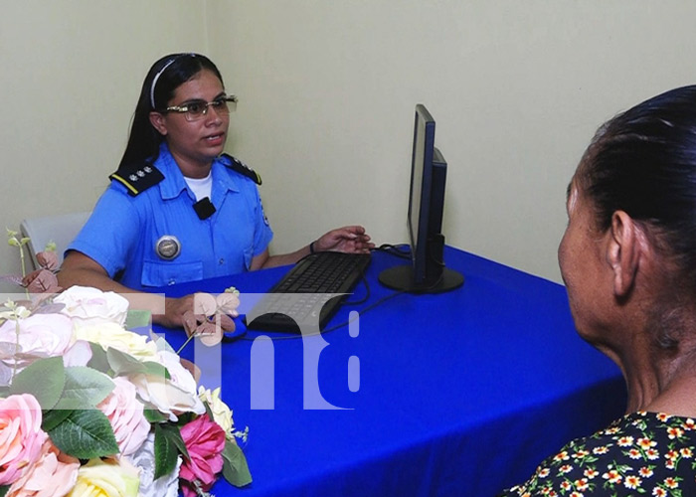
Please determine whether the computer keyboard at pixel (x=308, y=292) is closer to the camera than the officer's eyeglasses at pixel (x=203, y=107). yes
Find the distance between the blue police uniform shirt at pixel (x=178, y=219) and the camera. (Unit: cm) about 218.4 cm
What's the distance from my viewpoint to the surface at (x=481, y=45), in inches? about 82.1 in
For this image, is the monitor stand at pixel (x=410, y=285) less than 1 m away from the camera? no
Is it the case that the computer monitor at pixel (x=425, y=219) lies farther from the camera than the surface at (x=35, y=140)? no
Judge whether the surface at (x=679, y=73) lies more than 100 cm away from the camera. yes
